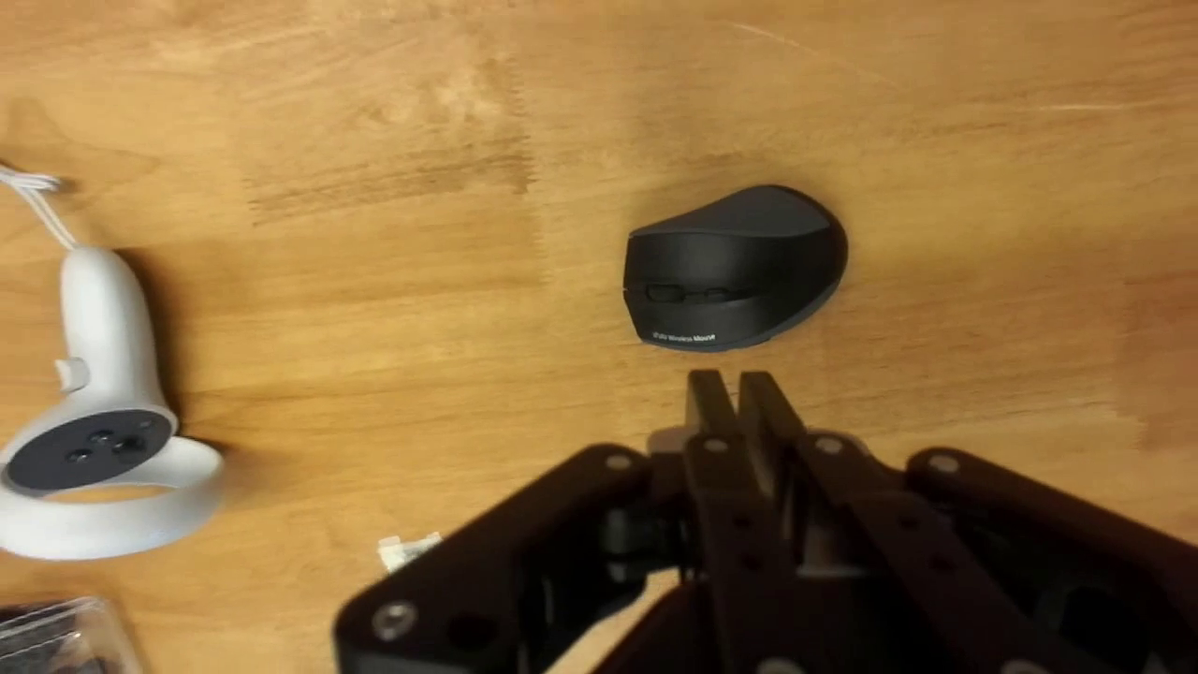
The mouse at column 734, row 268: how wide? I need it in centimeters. 6.7
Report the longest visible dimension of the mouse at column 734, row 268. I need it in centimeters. 10.3
